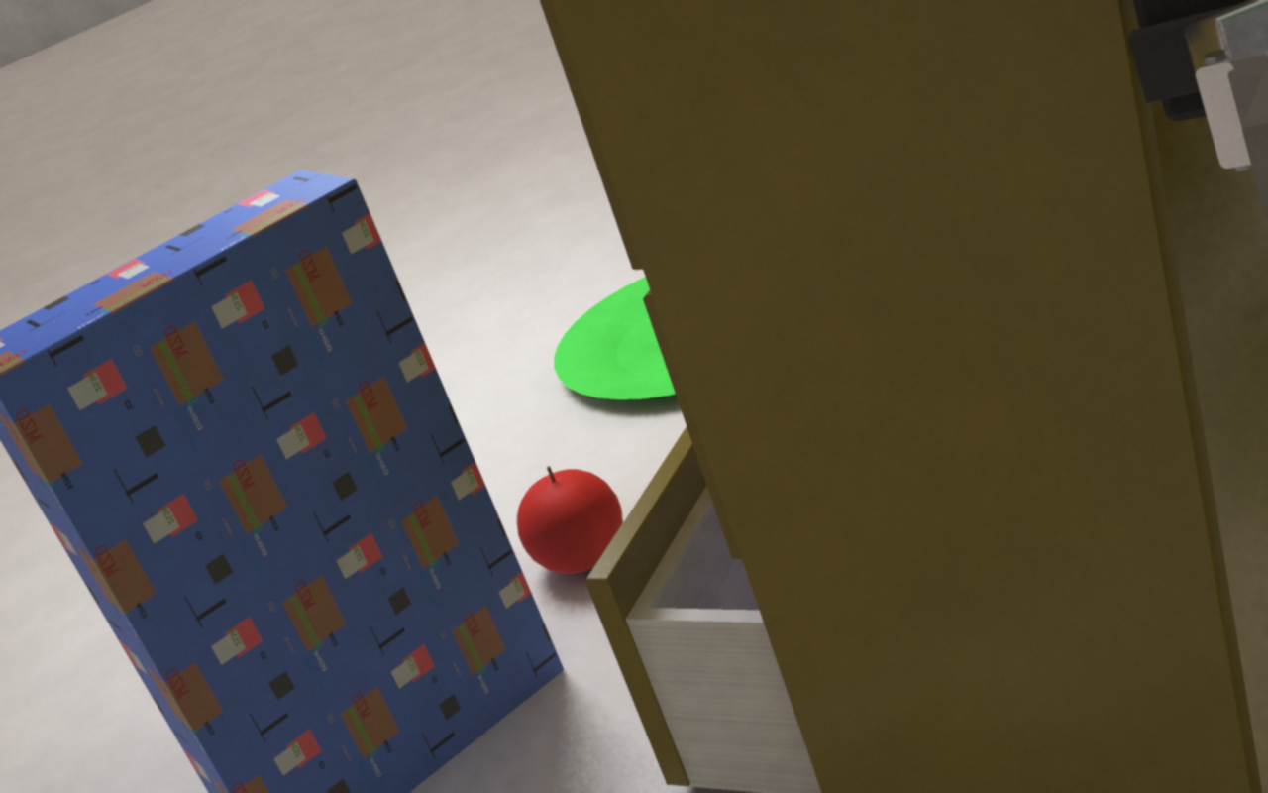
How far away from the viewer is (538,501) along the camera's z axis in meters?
0.91

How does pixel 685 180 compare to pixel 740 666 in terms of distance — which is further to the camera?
pixel 740 666

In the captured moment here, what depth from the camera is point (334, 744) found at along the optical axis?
769mm

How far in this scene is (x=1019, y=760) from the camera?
0.62m

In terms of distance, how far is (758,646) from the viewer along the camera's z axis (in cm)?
66.1

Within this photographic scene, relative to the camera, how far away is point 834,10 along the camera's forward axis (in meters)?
0.47

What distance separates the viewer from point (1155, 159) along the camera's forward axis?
463 millimetres

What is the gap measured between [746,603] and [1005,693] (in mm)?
195

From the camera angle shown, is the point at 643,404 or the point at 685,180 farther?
the point at 643,404

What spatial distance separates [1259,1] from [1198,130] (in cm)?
17.7

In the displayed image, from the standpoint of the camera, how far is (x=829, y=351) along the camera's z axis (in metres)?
0.54

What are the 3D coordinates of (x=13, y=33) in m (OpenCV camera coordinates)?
(-1.352, -0.791, 3.353)

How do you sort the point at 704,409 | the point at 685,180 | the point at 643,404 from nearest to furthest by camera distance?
the point at 685,180, the point at 704,409, the point at 643,404

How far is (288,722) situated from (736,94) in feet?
1.34

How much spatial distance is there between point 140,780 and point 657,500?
0.38 meters

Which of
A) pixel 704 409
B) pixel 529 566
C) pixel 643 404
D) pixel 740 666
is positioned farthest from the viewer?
pixel 643 404

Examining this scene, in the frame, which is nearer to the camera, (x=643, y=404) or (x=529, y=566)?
(x=529, y=566)

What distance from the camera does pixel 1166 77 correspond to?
0.38 m

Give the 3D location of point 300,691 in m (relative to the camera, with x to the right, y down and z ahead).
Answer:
(-0.163, 0.144, 0.751)

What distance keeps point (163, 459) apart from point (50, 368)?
0.07 meters

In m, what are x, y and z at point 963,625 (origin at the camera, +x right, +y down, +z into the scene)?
(0.126, 0.088, 0.590)

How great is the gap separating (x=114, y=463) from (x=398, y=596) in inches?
6.56

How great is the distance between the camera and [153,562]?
691mm
